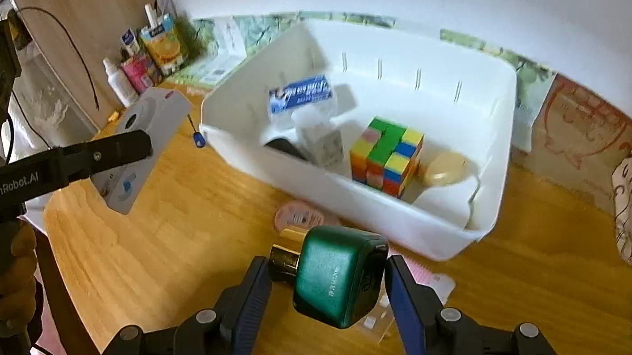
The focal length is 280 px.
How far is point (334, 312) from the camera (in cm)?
9.0
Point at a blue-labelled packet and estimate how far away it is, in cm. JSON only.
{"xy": [301, 94], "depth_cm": 33.2}
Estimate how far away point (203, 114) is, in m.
0.283
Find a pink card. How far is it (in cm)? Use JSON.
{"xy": [428, 277], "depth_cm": 20.7}
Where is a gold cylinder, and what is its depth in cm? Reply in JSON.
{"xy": [283, 262], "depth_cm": 10.4}
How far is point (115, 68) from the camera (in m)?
0.417
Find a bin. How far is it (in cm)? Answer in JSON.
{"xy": [370, 215], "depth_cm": 22.0}
